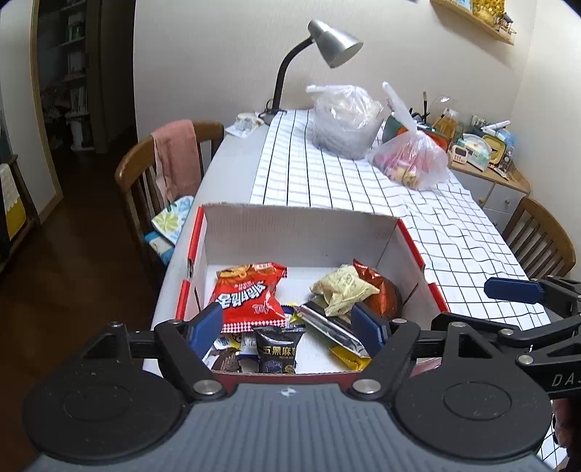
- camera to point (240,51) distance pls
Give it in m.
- 0.853 metres.
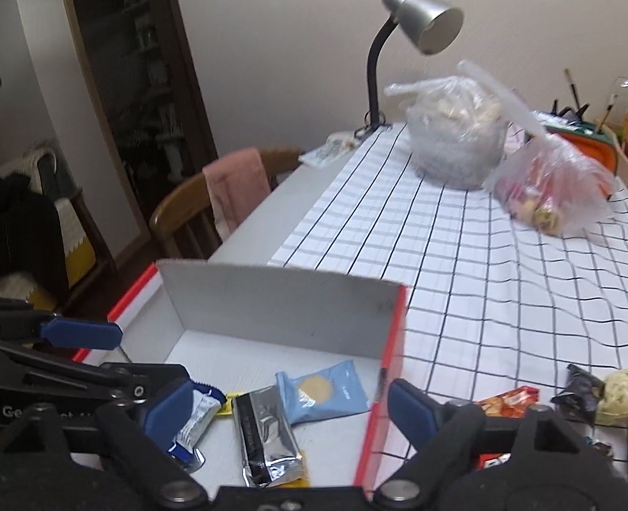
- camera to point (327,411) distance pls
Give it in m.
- 0.324 metres.
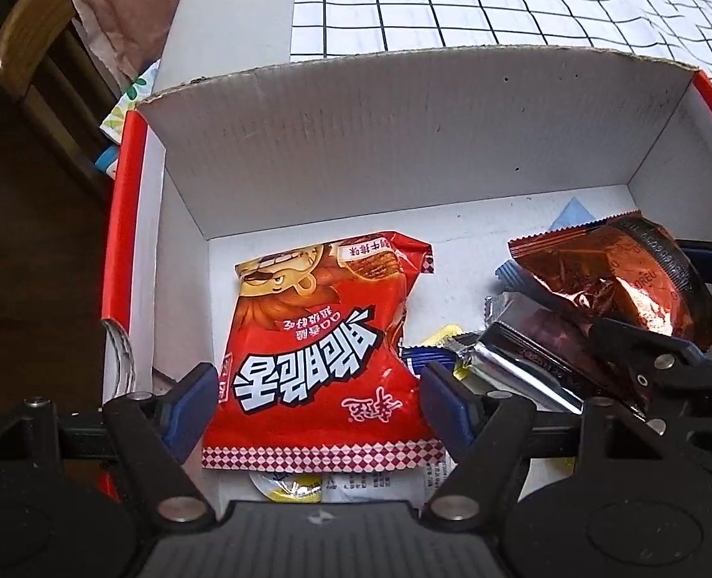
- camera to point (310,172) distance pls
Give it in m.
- 0.220 metres.
